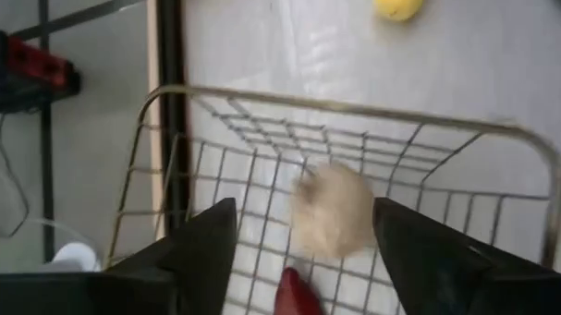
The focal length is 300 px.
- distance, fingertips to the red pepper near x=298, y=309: 0.173 m
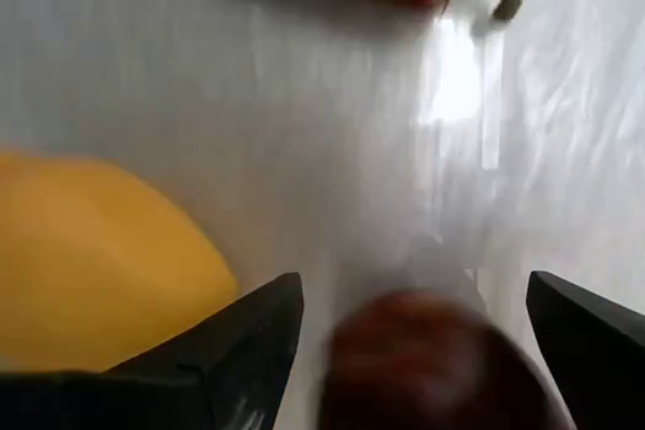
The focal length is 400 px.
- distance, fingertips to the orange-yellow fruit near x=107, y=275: 0.076 m
